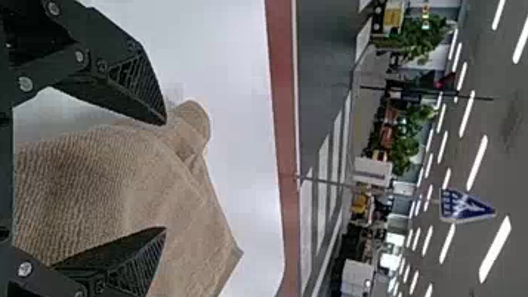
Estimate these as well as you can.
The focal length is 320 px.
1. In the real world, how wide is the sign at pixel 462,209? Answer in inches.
17.5 in
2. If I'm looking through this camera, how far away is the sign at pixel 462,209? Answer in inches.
119.3 in
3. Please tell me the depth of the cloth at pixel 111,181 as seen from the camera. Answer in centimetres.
24.7 cm
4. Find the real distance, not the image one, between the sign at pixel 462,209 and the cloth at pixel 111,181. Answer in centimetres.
335.7 cm
